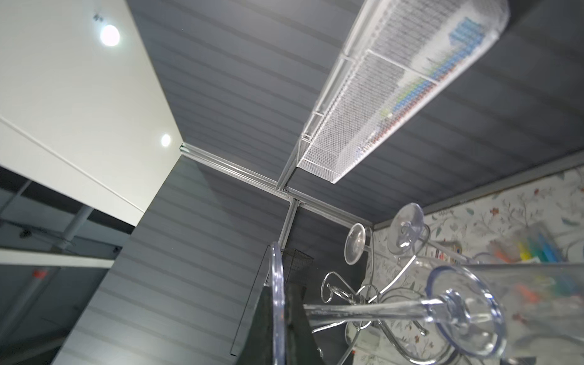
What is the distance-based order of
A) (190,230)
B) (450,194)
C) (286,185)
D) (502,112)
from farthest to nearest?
(286,185)
(190,230)
(450,194)
(502,112)

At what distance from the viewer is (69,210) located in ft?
7.115

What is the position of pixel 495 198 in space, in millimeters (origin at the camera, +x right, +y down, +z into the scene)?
(473, 35, 519)

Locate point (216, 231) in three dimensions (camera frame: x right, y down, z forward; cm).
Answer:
(-31.7, 18.9, 85.4)

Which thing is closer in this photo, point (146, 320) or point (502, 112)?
point (502, 112)

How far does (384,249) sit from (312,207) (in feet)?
1.086

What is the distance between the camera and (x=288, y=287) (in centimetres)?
9.1

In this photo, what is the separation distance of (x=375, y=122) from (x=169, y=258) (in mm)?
823

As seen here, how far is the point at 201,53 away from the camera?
481 millimetres

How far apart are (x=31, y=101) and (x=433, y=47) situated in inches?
72.67

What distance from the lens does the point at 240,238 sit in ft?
2.855

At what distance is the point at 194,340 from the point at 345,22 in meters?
0.950

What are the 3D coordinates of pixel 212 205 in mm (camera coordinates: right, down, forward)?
(-347, 93, 888)

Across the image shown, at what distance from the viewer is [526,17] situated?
29.2 cm

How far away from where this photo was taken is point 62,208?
6.862 ft

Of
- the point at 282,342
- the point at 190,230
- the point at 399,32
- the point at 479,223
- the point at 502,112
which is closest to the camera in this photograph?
the point at 282,342

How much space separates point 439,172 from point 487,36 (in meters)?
0.444

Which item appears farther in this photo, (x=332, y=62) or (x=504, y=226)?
(x=504, y=226)

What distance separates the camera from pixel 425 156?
559 mm

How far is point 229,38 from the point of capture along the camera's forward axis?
16.94 inches

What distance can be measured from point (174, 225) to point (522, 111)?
1.022 meters

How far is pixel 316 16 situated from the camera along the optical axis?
355 mm

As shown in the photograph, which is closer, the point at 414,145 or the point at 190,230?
the point at 414,145
